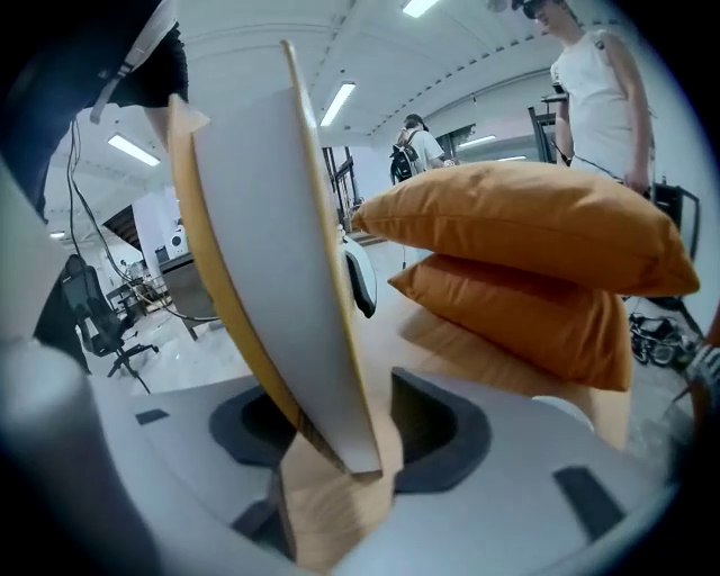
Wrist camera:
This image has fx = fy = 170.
Seen from the camera, the spot at pixel 419,324 lies further off than the spot at pixel 488,266 by about 0.116 metres.
The spot at pixel 466,277 is at a depth of 0.201 metres.
From the lens, the spot at pixel 500,225 is about 0.113 metres away.
